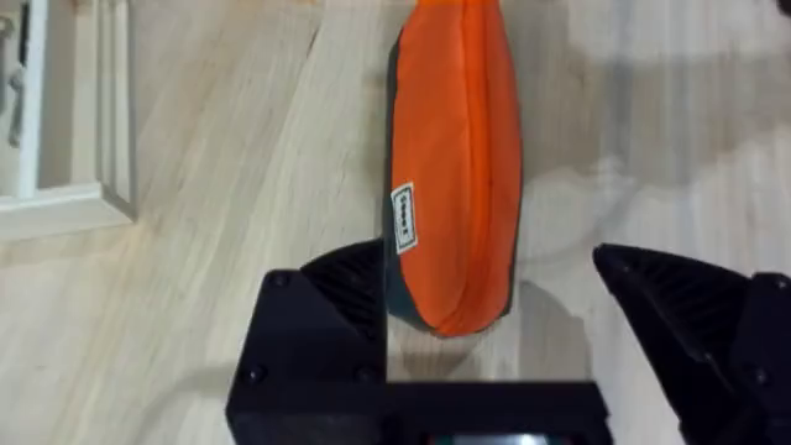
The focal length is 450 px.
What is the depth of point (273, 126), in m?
0.32
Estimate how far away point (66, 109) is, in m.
0.29
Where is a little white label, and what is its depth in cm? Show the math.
Position in the image: (402, 195)
Endpoints: (401, 186), (406, 250)
Size in the image = √((406 - 401)² + (250 - 186)²) = 64 px
Real size ≈ 3.5 cm
Distance = focal length × real size / size in the image = 450 × 3.5 / 64 = 24.6 cm
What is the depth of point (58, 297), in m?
0.27
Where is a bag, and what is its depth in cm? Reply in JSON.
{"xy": [435, 239], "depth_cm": 22.3}
